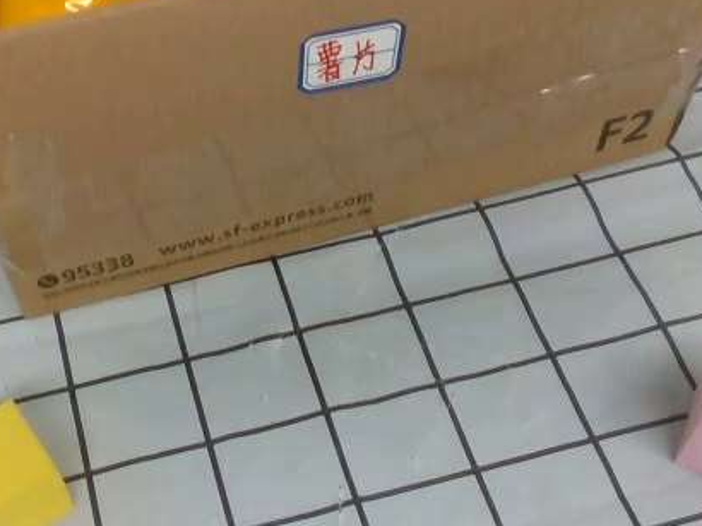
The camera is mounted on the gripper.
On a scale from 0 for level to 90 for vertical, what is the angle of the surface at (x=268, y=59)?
88 deg.
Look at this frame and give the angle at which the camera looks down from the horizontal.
53 deg.
